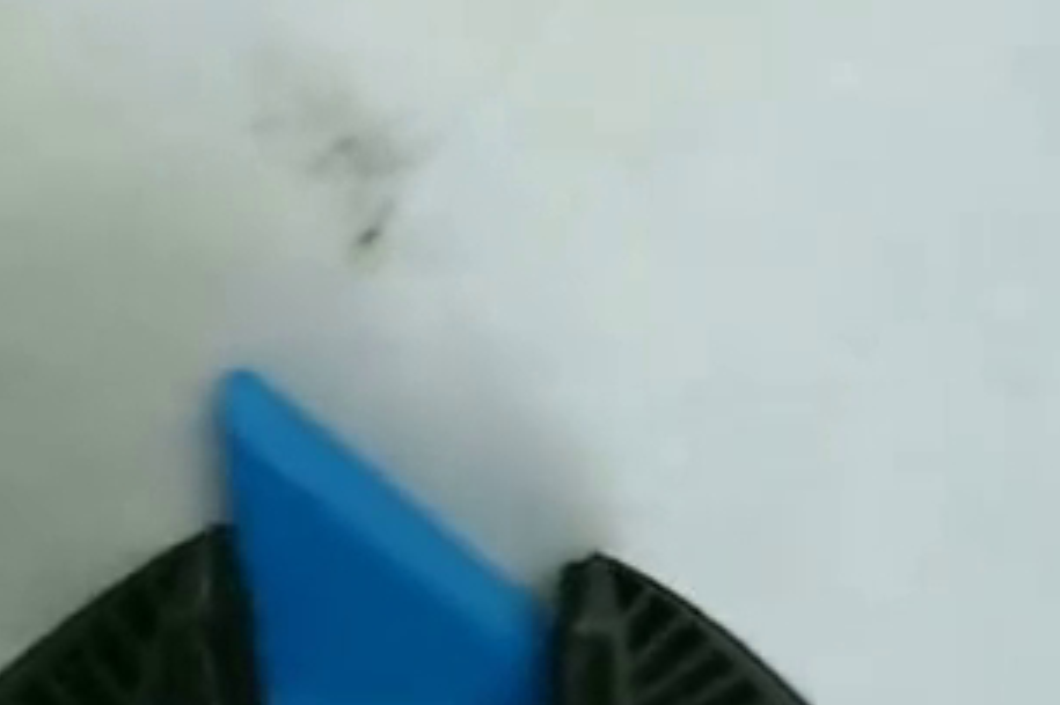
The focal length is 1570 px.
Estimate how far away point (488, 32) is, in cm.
12.3
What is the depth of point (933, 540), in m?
0.15
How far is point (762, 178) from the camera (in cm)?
13.1
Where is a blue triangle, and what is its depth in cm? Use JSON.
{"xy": [397, 647], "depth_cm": 13.1}
